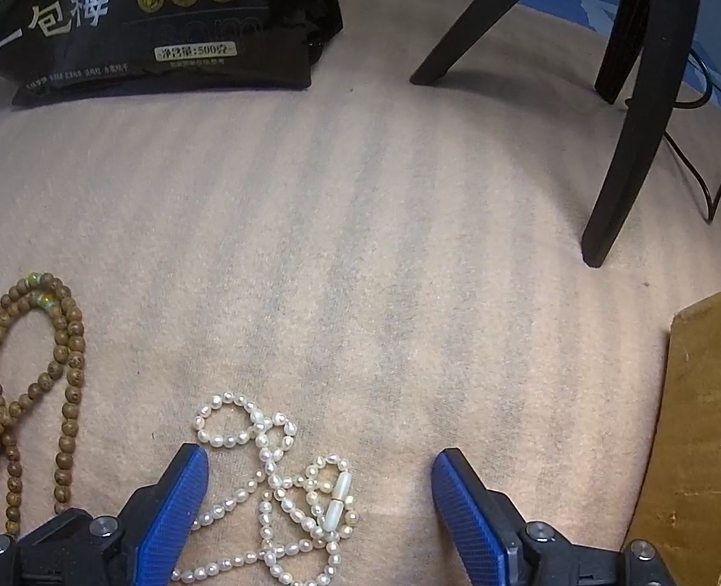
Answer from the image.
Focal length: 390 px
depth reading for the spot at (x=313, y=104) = 17 cm
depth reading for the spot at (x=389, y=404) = 12 cm
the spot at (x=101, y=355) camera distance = 12 cm
